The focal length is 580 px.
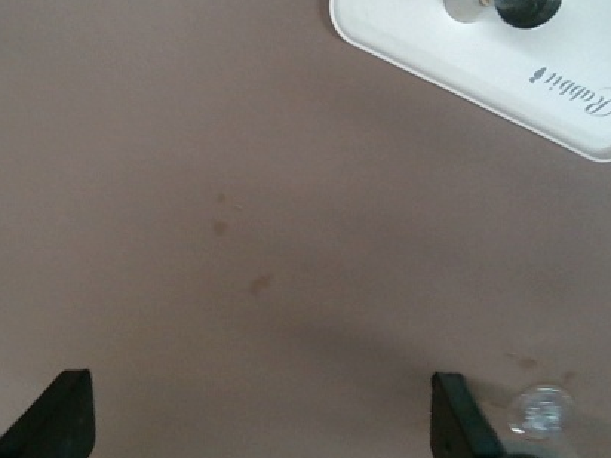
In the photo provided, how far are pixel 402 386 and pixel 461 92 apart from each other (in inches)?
11.98

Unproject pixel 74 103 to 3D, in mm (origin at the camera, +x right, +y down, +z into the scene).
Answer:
(-194, -106, 474)

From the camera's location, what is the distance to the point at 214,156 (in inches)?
19.73

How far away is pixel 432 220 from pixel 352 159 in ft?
0.320

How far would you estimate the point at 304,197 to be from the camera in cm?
52.2

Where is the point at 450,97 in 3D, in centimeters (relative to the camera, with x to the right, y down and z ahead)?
(12.6, -11.5, 49.6)

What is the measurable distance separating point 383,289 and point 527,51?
253 mm

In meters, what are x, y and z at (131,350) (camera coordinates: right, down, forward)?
(-0.170, 0.118, 0.567)

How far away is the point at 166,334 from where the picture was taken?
1.846 ft

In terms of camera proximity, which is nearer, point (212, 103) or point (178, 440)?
point (212, 103)

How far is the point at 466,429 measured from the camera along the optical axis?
12.4 centimetres

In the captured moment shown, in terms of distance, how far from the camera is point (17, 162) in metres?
0.489

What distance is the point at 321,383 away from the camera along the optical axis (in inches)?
23.52

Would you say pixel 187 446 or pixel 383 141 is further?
pixel 187 446

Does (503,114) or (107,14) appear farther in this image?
(503,114)

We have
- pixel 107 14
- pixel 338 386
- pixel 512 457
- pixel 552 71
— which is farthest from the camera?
pixel 338 386

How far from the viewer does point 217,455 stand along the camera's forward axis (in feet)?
2.037

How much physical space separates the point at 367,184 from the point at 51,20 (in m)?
0.299

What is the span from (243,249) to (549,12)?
1.044 ft

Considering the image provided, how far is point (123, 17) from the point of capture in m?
0.451

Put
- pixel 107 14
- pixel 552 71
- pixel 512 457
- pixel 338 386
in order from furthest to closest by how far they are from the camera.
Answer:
1. pixel 338 386
2. pixel 552 71
3. pixel 107 14
4. pixel 512 457

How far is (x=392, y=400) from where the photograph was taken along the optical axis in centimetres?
61.2

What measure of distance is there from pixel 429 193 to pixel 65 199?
1.072ft
